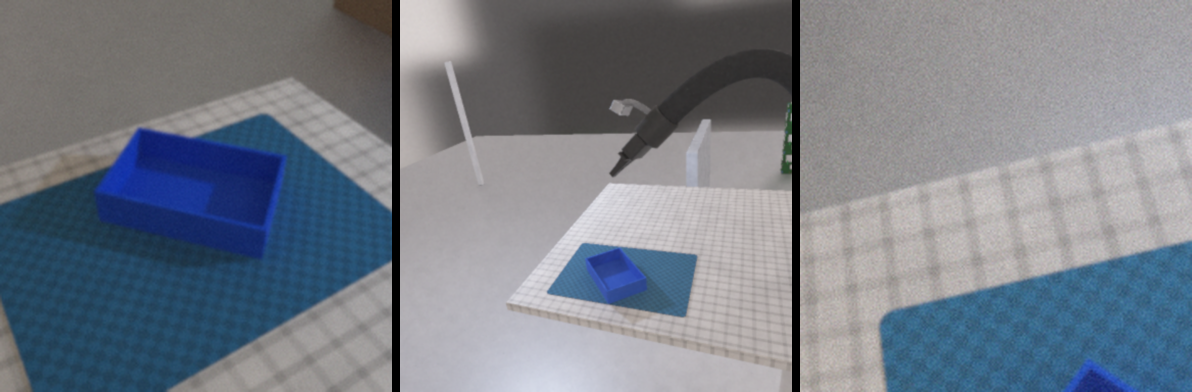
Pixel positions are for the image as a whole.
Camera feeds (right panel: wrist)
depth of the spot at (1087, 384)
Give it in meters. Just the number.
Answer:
0.449
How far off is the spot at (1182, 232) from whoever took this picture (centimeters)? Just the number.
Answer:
51.3
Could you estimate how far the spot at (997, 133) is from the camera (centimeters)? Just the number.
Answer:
157.0
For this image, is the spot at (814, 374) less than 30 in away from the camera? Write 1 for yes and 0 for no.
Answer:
1
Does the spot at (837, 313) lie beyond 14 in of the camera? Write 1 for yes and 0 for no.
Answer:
1
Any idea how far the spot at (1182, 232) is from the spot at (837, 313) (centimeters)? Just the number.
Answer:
23.1
